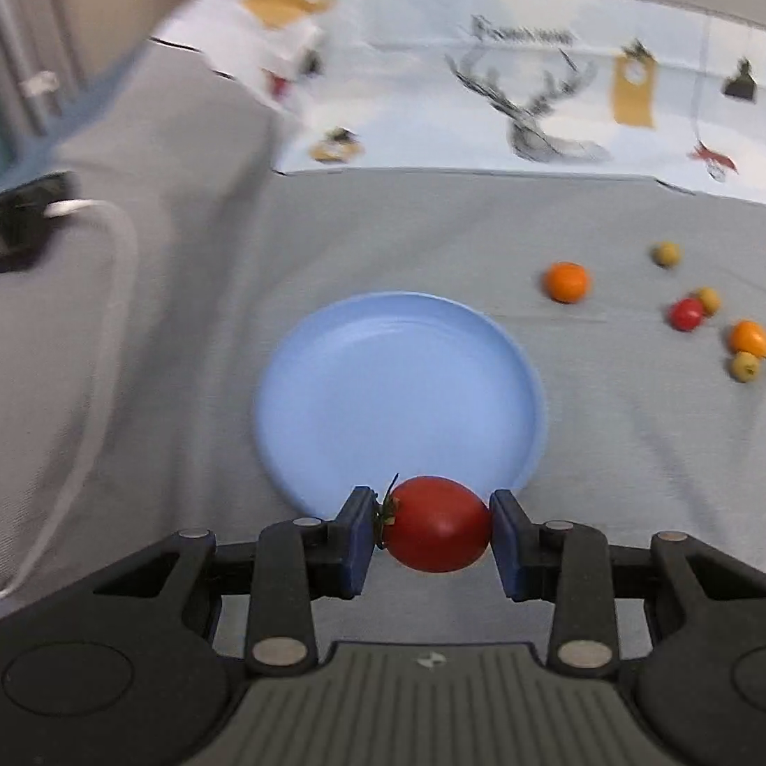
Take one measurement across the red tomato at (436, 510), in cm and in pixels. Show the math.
Real span ≈ 2.6 cm
Edges: (436, 477), (436, 572)
Span in pixels = 572 − 477 = 95 px
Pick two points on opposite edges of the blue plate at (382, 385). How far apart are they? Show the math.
Real span ≈ 20.2 cm
Edges: (256, 416), (540, 385)
Span in pixels = √((540 − 256)² + (416 − 385)²) = 286 px
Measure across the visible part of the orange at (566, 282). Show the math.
Real span ≈ 4.2 cm
Edges: (544, 282), (591, 282)
Span in pixels = 591 − 544 = 47 px
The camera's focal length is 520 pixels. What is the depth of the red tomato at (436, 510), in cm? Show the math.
Distance from the camera = focal length × real span ÷ span in pixels = 520 × 2.6 ÷ 95 = 14.2 cm
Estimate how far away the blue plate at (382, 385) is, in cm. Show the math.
Distance from the camera = focal length × real span ÷ span in pixels = 520 × 20.2 ÷ 286 = 36.7 cm
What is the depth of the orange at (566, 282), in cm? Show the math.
Distance from the camera = focal length × real span ÷ span in pixels = 520 × 4.2 ÷ 47 = 46.5 cm
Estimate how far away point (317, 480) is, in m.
0.34
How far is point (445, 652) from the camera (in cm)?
6.1
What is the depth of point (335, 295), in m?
0.44
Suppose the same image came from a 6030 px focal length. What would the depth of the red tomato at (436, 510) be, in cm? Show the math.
Distance from the camera = focal length × real span ÷ span in pixels = 6030 × 2.6 ÷ 95 = 165.0 cm
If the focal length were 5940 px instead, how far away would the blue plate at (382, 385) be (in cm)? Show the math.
Distance from the camera = focal length × real span ÷ span in pixels = 5940 × 20.2 ÷ 286 = 419.5 cm
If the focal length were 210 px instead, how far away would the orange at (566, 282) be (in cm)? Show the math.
Distance from the camera = focal length × real span ÷ span in pixels = 210 × 4.2 ÷ 47 = 18.8 cm
